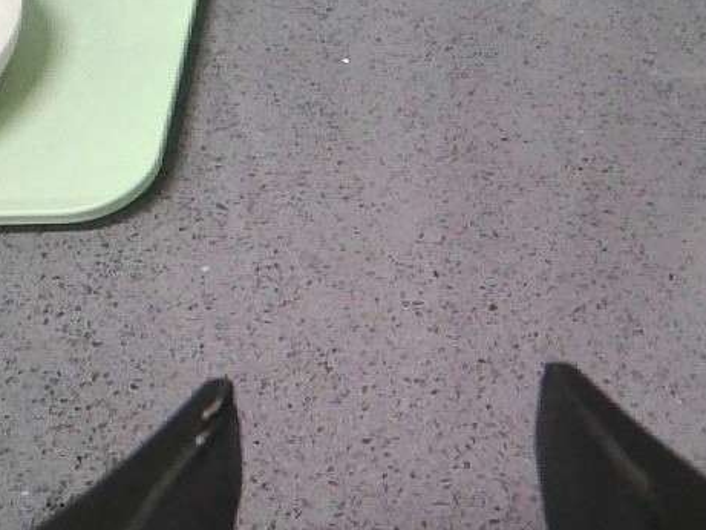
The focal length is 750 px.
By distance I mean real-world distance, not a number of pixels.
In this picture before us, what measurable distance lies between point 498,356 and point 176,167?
0.555 ft

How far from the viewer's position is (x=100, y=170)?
0.345 m

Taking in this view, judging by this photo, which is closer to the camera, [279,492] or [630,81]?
[279,492]

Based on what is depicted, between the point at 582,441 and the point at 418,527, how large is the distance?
167mm

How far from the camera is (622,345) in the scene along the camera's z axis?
28.2cm

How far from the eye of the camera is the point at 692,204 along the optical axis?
32.1 cm

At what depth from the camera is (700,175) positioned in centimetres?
33.0

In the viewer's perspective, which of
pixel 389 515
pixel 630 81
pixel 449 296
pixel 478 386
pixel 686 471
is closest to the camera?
pixel 686 471

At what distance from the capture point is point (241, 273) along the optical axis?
1.016 feet

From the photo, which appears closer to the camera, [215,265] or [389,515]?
[389,515]

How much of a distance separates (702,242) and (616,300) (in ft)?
0.163

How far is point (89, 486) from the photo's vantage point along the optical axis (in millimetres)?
261

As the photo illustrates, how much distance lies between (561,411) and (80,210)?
262 mm

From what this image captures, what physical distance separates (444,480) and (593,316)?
0.088 meters

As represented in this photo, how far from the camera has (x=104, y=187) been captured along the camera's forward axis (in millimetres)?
338

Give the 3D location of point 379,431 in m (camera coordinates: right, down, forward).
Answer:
(0.009, 0.058, 0.266)

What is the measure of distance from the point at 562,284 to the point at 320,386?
0.343 feet

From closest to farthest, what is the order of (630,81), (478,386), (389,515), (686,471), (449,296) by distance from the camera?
1. (686,471)
2. (389,515)
3. (478,386)
4. (449,296)
5. (630,81)

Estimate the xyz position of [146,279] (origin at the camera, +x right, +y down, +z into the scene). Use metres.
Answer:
(-0.083, 0.006, 0.310)

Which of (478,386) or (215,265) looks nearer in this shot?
(478,386)

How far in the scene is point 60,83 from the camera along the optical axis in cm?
38.3

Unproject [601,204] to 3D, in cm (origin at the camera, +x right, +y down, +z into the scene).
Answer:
(10.8, -2.6, 32.3)

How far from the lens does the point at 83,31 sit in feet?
1.341
